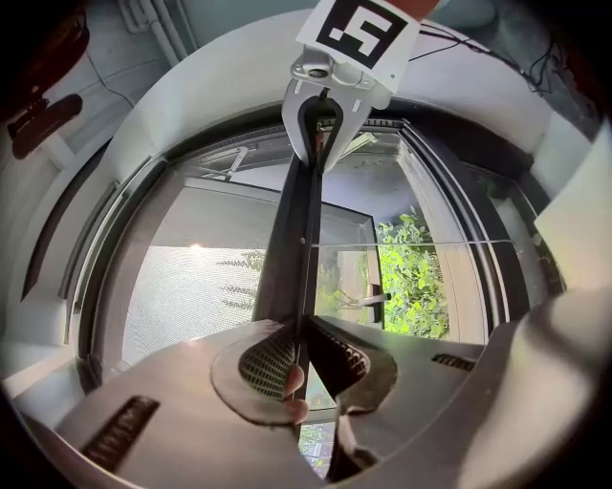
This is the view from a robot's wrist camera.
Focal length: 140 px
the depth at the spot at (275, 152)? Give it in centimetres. Relative to the camera, the spot at (275, 152) sits at a depth of 37.7 cm.
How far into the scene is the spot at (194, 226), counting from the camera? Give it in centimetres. The distance between the lens and the spot at (194, 226) is 40.0 cm.
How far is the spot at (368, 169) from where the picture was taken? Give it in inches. The spot at (368, 169) has a depth from the camera of 18.0 in.
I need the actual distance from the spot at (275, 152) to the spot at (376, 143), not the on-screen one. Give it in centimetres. The estimated distance from the spot at (376, 143) to the spot at (275, 152) is 28.2 cm.
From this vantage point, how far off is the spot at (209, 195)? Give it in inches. Seen from the camera, the spot at (209, 195) lies at a depth of 18.4 in.
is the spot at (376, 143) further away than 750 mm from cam nope
